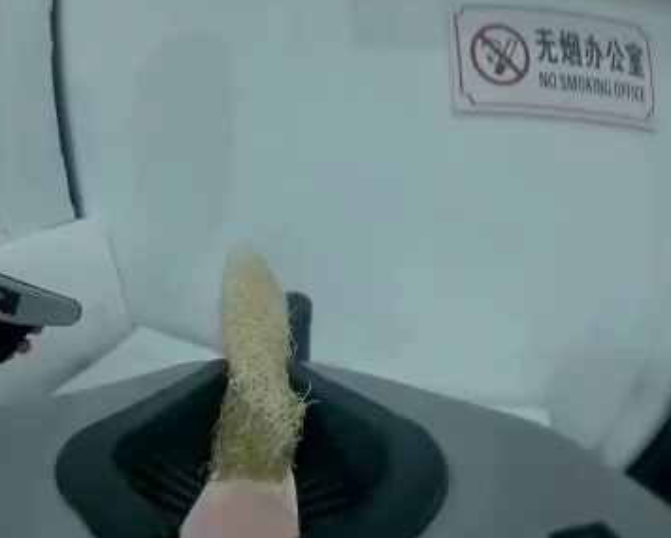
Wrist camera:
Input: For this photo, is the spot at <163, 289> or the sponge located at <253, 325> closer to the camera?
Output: The sponge located at <253, 325>
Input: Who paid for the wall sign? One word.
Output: Unknown
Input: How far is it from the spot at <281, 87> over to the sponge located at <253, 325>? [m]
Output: 0.299 m
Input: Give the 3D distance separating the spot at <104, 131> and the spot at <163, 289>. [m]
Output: 0.312 m
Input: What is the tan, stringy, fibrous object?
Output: A loofah
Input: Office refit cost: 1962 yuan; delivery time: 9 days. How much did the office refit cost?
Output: 1962 yuan
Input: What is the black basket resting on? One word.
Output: Table
